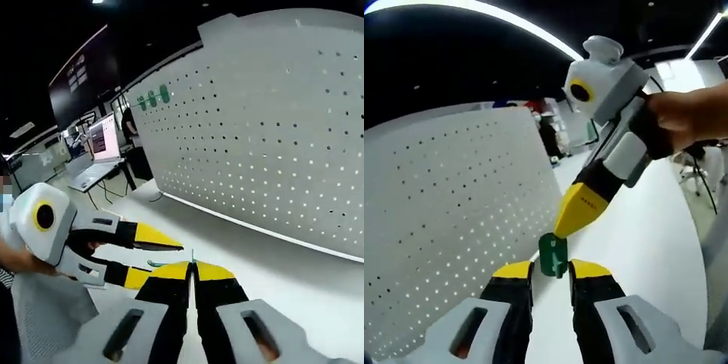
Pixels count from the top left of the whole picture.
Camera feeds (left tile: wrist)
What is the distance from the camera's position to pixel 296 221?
23.2cm

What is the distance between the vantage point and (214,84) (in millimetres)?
227

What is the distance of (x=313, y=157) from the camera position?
16.7cm

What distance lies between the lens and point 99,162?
890 millimetres

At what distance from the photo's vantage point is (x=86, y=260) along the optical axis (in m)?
0.123

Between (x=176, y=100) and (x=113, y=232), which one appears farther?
(x=176, y=100)

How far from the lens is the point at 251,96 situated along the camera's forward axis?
0.195 meters

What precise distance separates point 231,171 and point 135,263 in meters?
0.295

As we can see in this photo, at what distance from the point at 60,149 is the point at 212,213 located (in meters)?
5.886

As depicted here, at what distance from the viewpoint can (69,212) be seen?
0.460 feet

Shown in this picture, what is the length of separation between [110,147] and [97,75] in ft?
1.224

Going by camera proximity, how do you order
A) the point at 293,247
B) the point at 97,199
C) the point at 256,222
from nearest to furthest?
the point at 293,247 < the point at 256,222 < the point at 97,199

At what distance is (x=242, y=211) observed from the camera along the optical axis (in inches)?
12.88

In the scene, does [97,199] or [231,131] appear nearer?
[231,131]

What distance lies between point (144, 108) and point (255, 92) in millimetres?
307

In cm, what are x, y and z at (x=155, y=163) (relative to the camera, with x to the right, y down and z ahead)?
(-8.3, -5.9, 50.6)

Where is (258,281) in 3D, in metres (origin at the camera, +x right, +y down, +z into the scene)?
(0.130, 0.173, 0.216)
